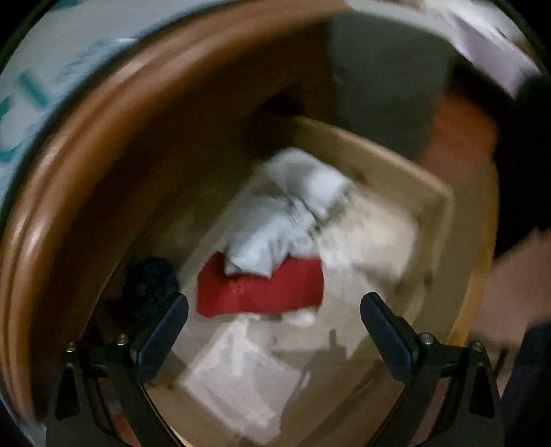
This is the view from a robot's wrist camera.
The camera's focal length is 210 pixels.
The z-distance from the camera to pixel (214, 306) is 18.9 cm.
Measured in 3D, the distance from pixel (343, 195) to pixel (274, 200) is 7.6 cm.
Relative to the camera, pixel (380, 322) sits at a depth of 8.4 cm.
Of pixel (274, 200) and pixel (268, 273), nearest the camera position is pixel (268, 273).
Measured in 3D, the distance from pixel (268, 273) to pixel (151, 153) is 13.0 cm.
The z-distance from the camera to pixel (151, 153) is 8.3 cm.
